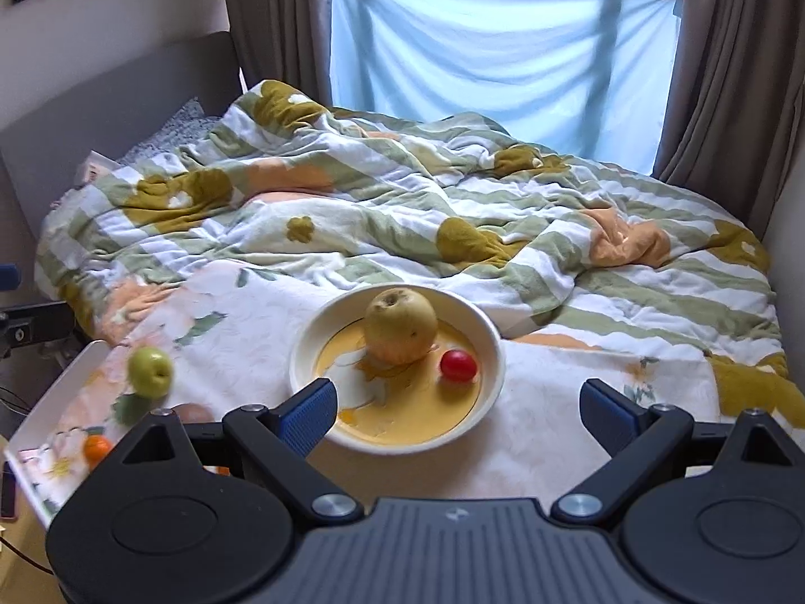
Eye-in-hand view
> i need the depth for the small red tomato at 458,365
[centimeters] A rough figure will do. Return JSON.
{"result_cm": 37}
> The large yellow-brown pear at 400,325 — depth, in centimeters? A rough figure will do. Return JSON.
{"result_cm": 37}
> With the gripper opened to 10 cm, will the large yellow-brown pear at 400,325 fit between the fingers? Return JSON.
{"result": true}
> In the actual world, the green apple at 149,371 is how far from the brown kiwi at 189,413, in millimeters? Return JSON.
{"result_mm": 72}
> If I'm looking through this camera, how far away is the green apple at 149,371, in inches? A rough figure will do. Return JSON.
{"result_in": 13}
